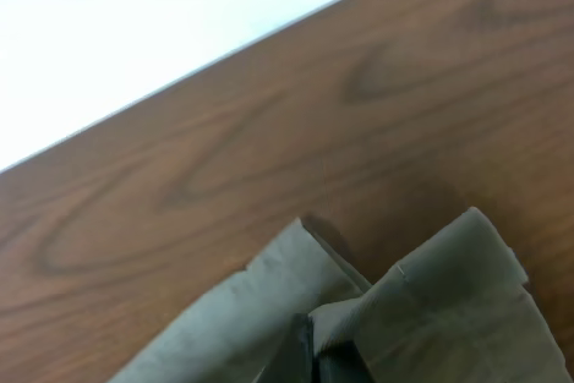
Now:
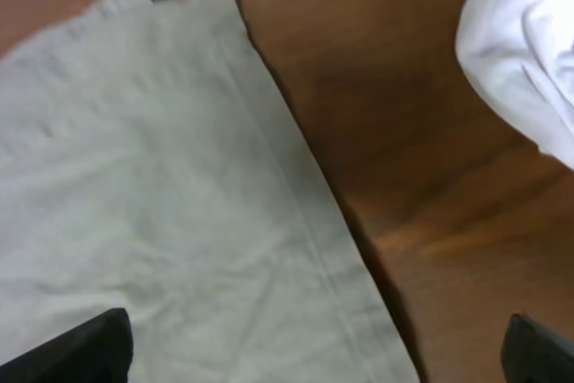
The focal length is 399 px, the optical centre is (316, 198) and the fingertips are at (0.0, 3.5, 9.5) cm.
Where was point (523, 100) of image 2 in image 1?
out of view
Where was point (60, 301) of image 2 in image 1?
out of view
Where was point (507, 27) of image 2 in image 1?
out of view
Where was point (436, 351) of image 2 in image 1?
out of view
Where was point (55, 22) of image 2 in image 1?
[219, 283]
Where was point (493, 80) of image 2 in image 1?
out of view
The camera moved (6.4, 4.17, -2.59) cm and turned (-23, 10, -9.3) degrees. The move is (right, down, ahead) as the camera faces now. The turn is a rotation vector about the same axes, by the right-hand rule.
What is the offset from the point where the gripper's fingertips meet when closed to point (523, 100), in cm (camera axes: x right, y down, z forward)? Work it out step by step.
In image 1: out of view, so can't triangulate
Estimated depth ~ 19.0 cm
Right of the camera = (x - centre x) * depth / focal length = (523 - 316) * 19.0 / 399 = 9.9 cm
Down from the camera = (y - centre y) * depth / focal length = (100 - 198) * 19.0 / 399 = -4.7 cm
From the fingertips = (right, down, depth) - fingertips = (9.9, -4.7, 19.0) - (0.0, 3.5, 9.5) = (9.9, -8.2, 9.5) cm
Between the fingers? no
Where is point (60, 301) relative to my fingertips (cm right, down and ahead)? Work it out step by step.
In image 1: out of view, so can't triangulate
Estimated depth ~ 21.6 cm
Right of the camera ~ -14.1 cm
Down from the camera ~ 5.7 cm
From the fingertips = (right, down, depth) - fingertips = (-14.1, 5.7, 21.6) - (0.0, 3.5, 9.5) = (-14.1, 2.2, 12.1) cm
Between the fingers? no
